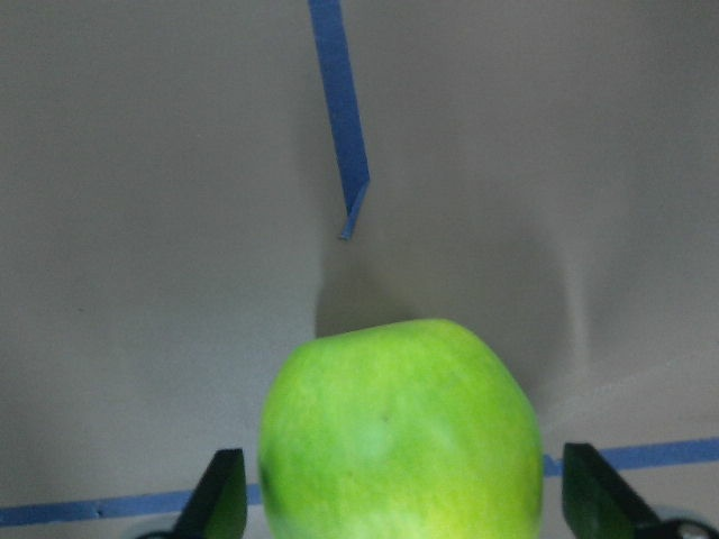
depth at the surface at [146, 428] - 0.213 m
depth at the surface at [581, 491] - 0.133 m
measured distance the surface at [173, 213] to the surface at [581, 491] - 0.156 m
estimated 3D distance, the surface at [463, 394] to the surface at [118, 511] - 0.174 m
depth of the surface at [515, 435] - 0.143 m
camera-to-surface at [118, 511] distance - 0.225 m
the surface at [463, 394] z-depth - 0.139 m
